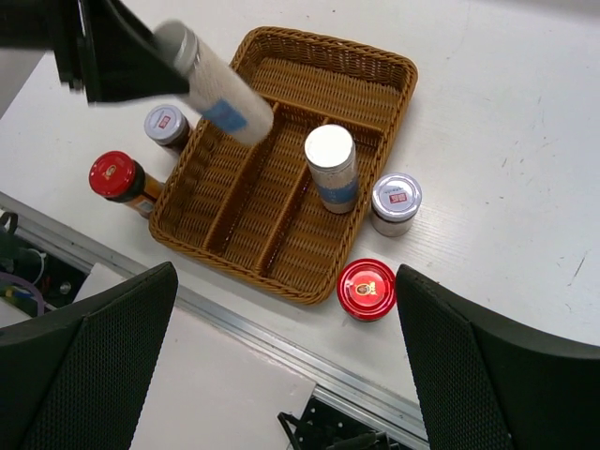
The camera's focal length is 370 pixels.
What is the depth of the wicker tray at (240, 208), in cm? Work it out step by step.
Actual span: about 40.0 cm
Edges: (232, 274), (335, 38)
Span in the image = sqrt((335 - 232)^2 + (274 - 38)^2) = 257 px
Distance from the camera = focal length * actual span / span in the image = 370 * 40.0 / 257 = 57.6 cm
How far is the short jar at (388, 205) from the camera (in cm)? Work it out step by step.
Actual span: about 5.8 cm
Edges: (371, 205), (419, 205)
Span in the image = 419 - 371 = 48 px
Distance from the camera = focal length * actual span / span in the image = 370 * 5.8 / 48 = 44.7 cm
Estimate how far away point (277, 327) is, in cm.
53.4
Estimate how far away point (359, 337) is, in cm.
51.2
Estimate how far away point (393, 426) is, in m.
0.479
